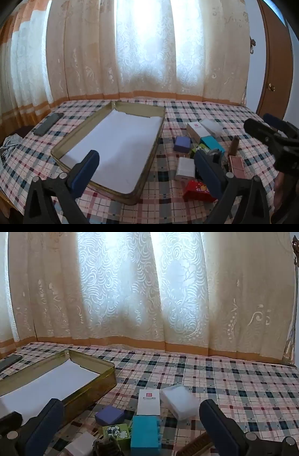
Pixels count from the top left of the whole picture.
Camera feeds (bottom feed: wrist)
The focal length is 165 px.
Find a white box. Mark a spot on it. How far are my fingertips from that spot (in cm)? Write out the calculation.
Where the fingertips would meet: pixel (132, 398), depth ≈ 12.9 cm
White box: pixel (148, 402), depth ≈ 28.9 cm
Ahead = object depth - fingertip depth = 28.9 - 12.9 = 16.0 cm
Right of the fingertips ≈ 3.1 cm
Down from the fingertips ≈ 5.3 cm
Distance = √(ahead² + right² + down²) = √(16.0² + 3.1² + 5.3²) = 17.1 cm
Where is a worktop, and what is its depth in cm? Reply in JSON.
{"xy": [249, 396], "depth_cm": 30.1}
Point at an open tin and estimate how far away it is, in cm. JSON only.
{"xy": [87, 387], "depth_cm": 30.0}
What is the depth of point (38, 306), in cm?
61.9
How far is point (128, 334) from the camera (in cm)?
57.4
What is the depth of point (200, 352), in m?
0.507
